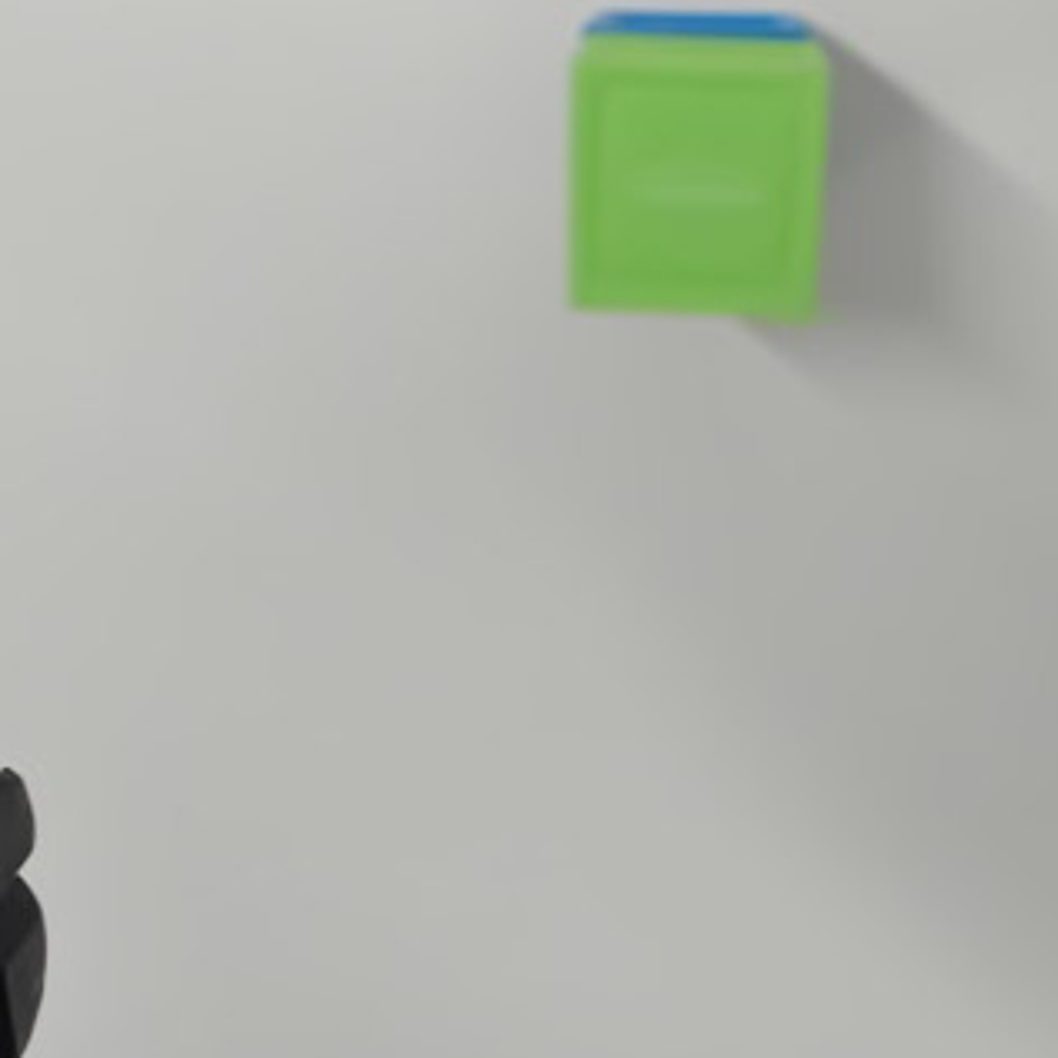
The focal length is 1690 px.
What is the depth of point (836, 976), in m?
0.53
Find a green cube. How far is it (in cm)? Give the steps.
Location: (695, 108)
Opposite edges: (571, 158), (821, 170)
Size in pixels = √((821 - 571)² + (170 - 158)²) = 250 px
True size ≈ 5.3 cm
Distance = focal length × true size / size in pixels = 1690 × 5.3 / 250 = 35.8 cm
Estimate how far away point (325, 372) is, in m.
0.47
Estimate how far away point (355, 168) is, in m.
0.46
